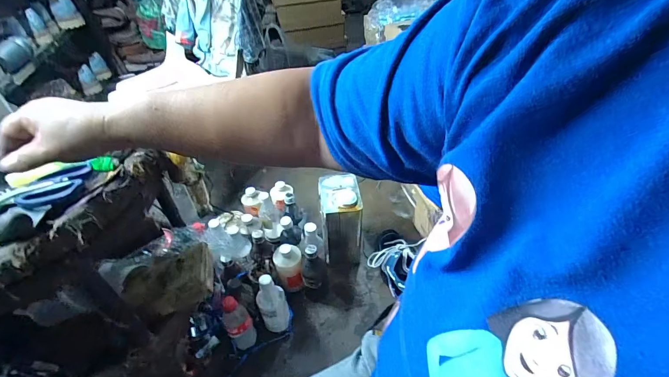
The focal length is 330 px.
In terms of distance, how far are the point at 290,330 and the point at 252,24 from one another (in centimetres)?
91.1

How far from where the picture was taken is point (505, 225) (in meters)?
0.17

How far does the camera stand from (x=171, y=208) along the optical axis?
711 millimetres

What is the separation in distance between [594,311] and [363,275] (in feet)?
2.79

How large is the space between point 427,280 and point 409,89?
11.9 cm

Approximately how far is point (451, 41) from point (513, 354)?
0.16m

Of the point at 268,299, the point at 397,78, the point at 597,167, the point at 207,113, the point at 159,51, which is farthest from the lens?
the point at 159,51

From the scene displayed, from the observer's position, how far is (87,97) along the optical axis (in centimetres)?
126.7

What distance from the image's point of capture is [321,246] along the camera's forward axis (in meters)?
0.94

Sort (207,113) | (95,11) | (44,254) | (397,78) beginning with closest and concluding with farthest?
1. (397,78)
2. (207,113)
3. (44,254)
4. (95,11)

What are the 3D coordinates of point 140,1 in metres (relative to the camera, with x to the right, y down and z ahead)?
(-0.864, -0.830, 1.459)

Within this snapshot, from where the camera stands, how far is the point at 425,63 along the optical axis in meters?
0.21

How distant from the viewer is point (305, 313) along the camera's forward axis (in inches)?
33.99

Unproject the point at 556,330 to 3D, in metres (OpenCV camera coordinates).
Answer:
(0.096, 0.062, 0.147)

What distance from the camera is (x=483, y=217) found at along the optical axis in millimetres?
172

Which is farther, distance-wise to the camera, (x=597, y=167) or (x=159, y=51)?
(x=159, y=51)

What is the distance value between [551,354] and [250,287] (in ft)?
2.44

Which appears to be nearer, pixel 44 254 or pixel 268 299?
pixel 44 254

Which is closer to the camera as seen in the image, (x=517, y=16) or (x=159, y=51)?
(x=517, y=16)

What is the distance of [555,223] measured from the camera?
0.513 feet

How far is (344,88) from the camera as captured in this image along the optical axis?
0.27 metres

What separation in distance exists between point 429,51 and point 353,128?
0.08m

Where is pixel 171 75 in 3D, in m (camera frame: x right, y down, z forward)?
(-0.578, -0.398, 1.160)
